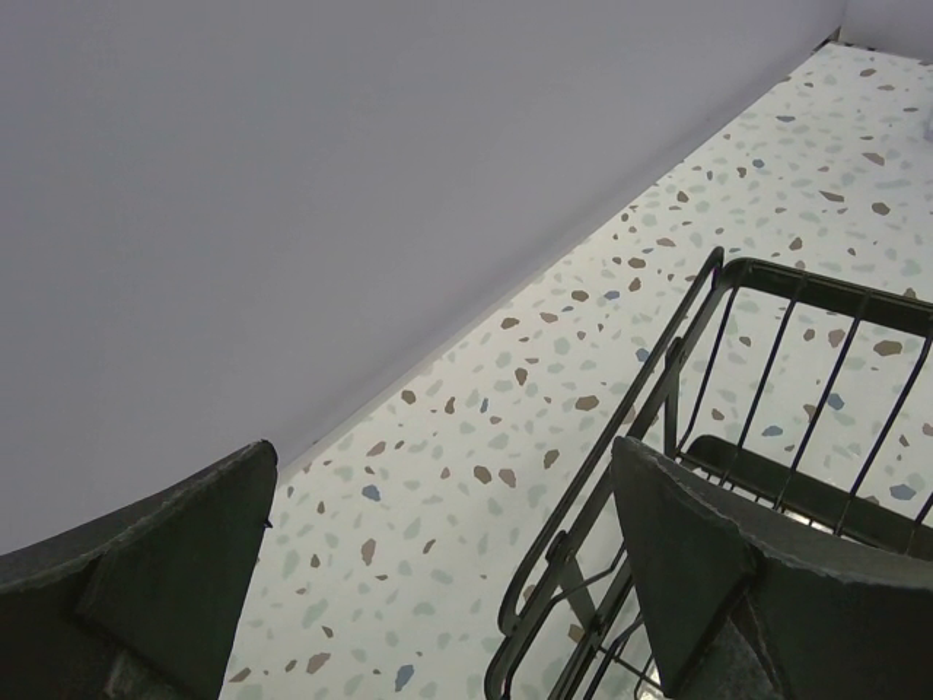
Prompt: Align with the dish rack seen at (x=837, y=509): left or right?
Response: right

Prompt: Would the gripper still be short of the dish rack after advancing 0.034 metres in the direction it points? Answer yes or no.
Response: yes

